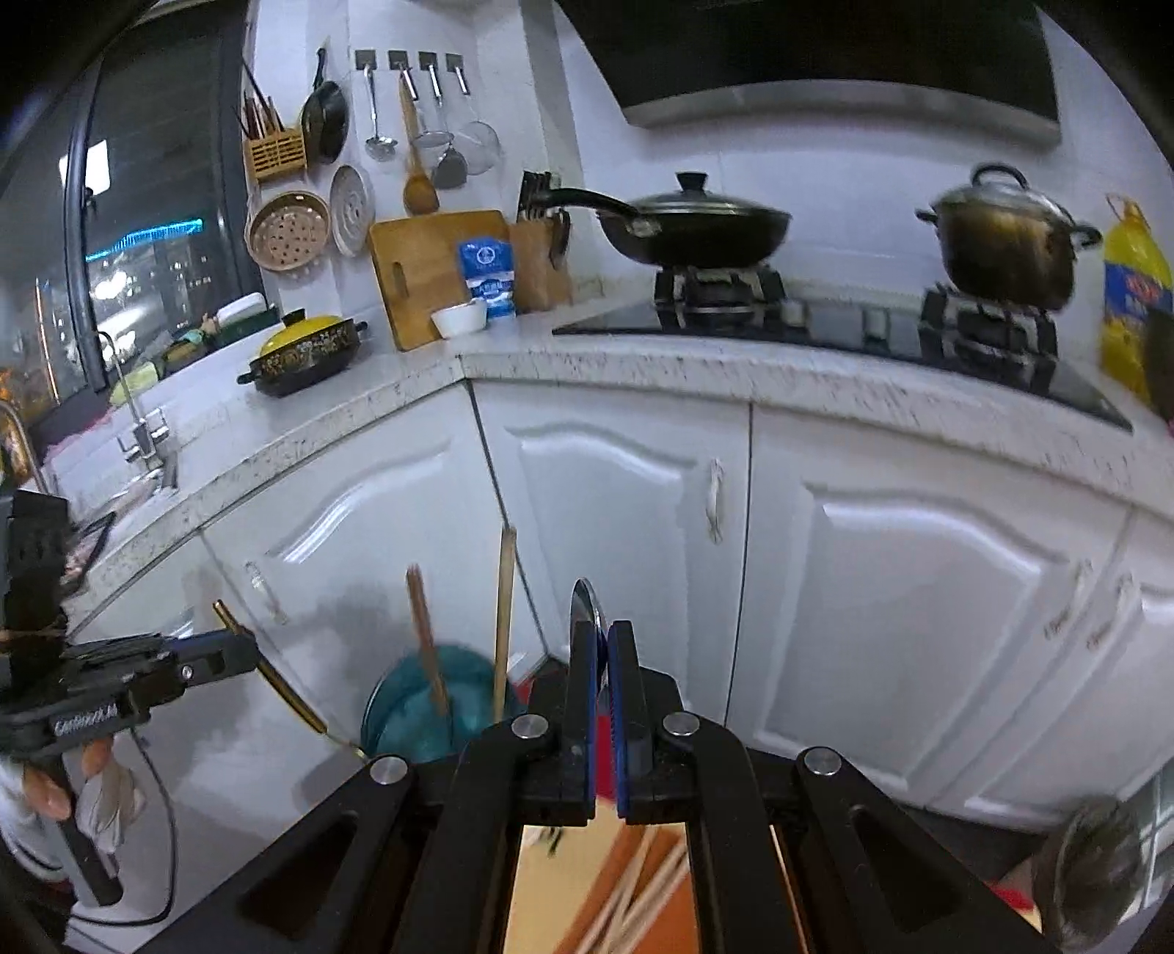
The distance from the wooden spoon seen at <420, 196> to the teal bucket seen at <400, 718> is 39.1 inches.
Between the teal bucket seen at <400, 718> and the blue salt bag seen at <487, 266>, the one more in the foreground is the teal bucket.
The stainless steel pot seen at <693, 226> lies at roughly 20.1 inches from the camera.
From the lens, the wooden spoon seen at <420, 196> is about 29.3 inches away.
